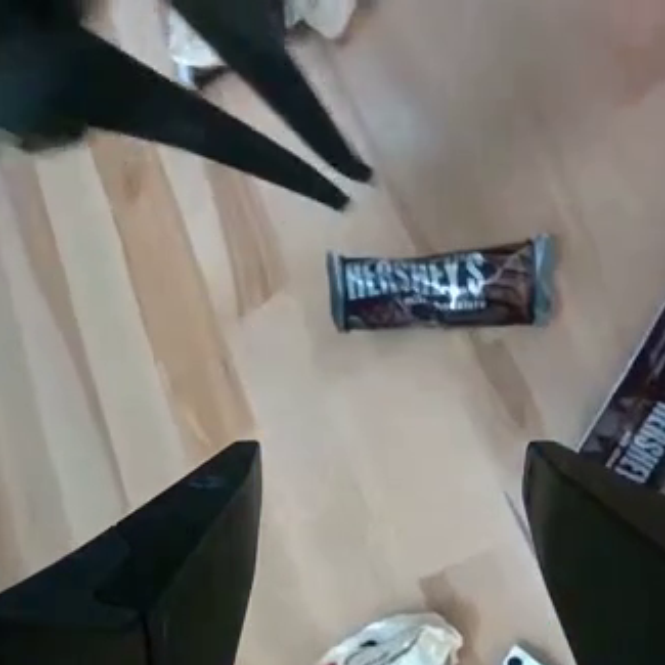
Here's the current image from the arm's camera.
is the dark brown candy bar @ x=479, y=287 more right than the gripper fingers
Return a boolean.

true

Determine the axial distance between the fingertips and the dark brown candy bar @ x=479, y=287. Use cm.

12.7 centimeters

